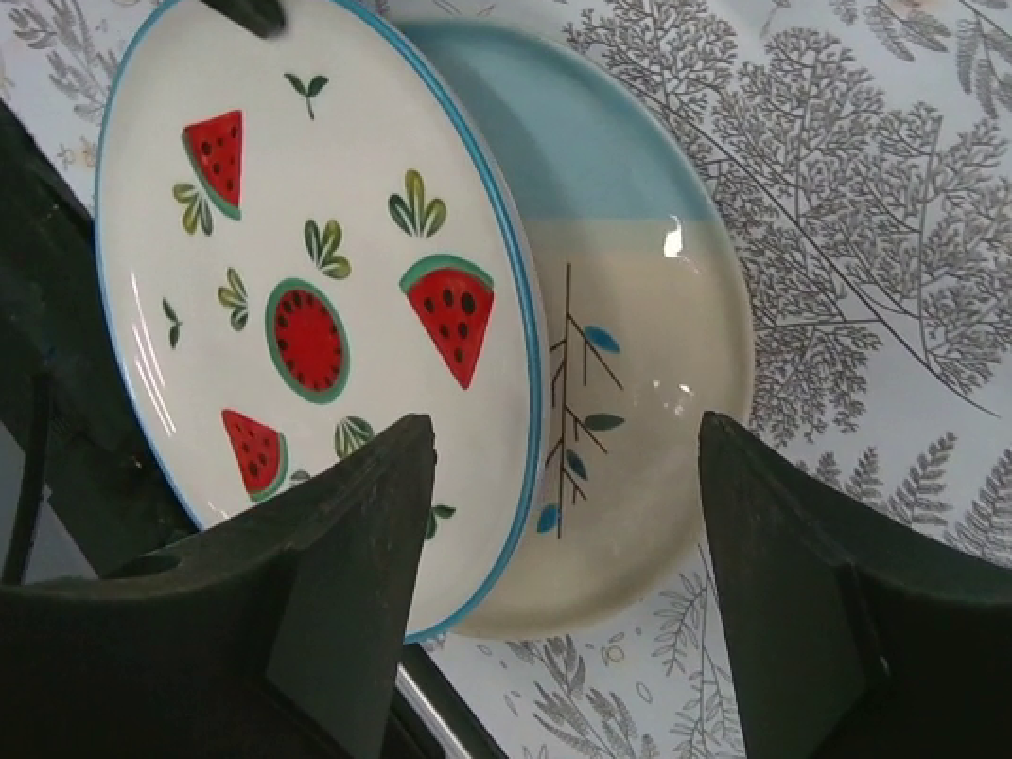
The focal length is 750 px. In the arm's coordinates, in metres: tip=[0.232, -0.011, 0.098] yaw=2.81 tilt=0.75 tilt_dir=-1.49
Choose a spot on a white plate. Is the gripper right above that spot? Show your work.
White plate: pixel (316, 271)
Going straight down, the gripper lands at: (664, 350)
Offset right in the picture ≈ -0.107 m
Offset up in the picture ≈ 0.022 m
Picture right, in the arm's axes = (cos(yaw), sin(yaw)) = (cos(2.81), sin(2.81)) = (-0.946, 0.326)
Picture up, in the arm's axes = (-sin(yaw), cos(yaw)) = (-0.326, -0.946)
Move = offset right * picture right + offset up * picture up = -0.107 * (-0.946, 0.326) + 0.022 * (-0.326, -0.946) = (0.094, -0.056) m
Target = tip + move = (0.232, -0.011) + (0.094, -0.056) = (0.326, -0.067) m
Length of the move = sqrt(0.094^2 + (-0.056)^2) = 0.109 m
Lined up (within 0.02 m)? 0.109 >= 0.02, so no
